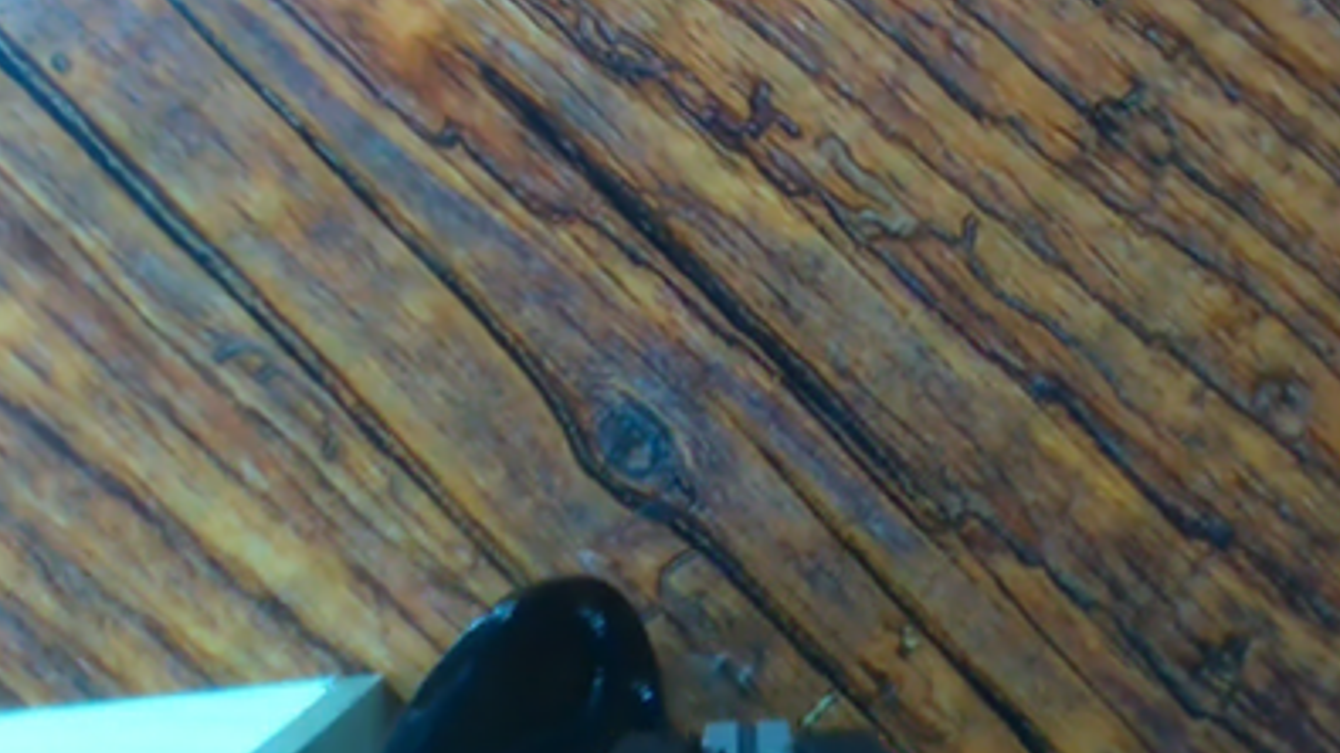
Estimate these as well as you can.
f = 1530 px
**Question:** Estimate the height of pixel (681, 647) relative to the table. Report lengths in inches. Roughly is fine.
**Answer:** 0 inches

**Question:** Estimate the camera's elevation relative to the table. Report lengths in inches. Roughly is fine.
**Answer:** 17 inches

